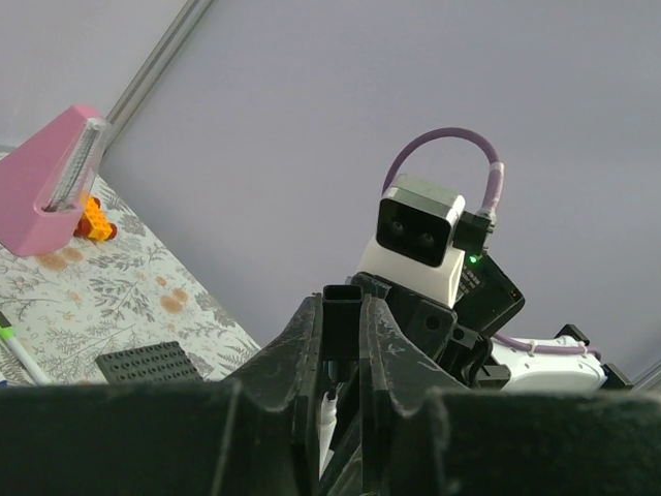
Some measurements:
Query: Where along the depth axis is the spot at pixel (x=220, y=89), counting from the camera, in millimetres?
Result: 852
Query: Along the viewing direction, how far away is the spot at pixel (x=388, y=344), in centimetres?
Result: 9.9
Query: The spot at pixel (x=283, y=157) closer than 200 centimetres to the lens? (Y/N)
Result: Y.
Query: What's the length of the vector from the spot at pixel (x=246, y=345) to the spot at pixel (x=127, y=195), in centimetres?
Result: 40.9
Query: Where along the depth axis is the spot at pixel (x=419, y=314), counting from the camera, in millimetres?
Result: 228
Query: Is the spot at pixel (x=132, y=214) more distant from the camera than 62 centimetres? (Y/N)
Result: Y.
